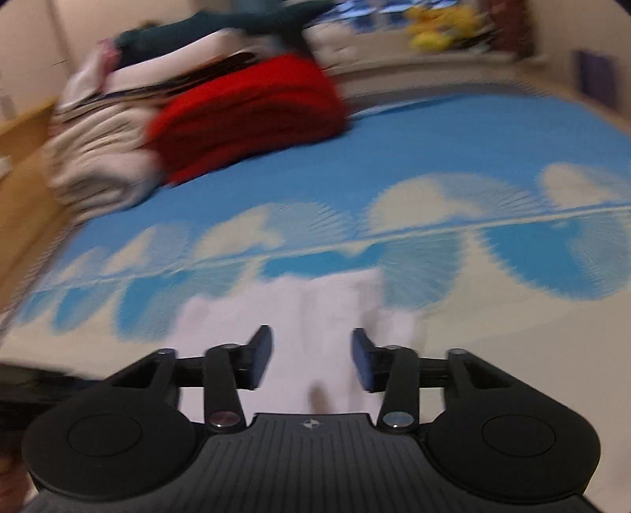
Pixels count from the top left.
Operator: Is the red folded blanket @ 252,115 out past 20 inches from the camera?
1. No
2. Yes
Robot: 2.
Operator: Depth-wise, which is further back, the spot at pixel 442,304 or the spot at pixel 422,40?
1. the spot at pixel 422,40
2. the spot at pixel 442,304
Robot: 1.
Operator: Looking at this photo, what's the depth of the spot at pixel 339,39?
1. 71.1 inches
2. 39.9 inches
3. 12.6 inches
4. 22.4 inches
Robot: 2.
